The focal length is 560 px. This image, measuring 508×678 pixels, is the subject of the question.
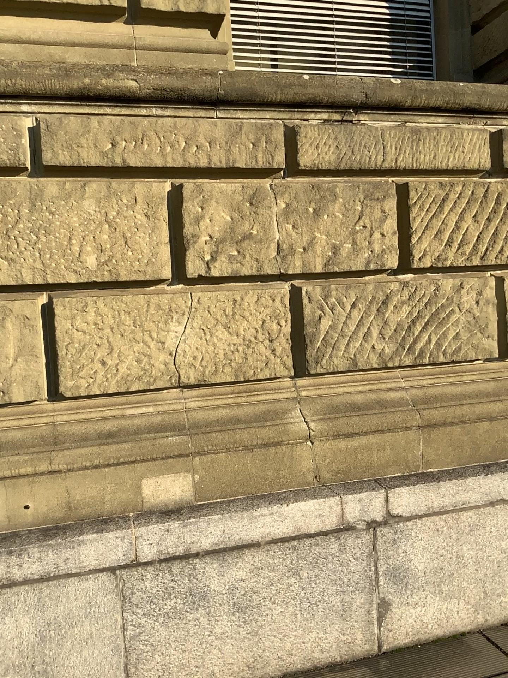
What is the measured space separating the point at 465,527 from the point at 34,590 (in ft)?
6.53

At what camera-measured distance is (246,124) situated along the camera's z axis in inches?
104

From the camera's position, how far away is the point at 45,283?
2449 millimetres

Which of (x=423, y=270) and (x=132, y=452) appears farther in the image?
(x=423, y=270)

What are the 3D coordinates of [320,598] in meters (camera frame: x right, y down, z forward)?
(0.31, 1.22, 2.58)

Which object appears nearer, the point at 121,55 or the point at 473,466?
the point at 121,55

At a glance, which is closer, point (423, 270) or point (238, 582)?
point (238, 582)

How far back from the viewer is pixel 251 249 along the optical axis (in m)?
2.69

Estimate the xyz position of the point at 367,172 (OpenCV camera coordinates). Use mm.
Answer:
(582, -807, 2848)

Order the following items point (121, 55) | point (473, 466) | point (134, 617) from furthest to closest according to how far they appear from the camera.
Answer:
point (473, 466), point (121, 55), point (134, 617)

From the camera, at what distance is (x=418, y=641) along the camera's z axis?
2.73 m

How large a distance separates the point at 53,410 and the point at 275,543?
1.16 metres

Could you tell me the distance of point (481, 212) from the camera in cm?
300

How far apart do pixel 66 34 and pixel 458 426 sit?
269 centimetres

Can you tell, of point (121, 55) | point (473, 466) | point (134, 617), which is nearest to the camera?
point (134, 617)

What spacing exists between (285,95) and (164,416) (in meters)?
1.64

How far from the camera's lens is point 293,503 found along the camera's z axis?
2.54 meters

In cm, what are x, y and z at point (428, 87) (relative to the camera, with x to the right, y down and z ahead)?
(90, -125, 288)

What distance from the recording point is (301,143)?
8.99ft

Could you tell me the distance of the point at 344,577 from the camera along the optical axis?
2604mm

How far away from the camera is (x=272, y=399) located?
9.02 ft

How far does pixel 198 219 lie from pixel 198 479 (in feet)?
3.92

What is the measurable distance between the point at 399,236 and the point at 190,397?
4.38ft
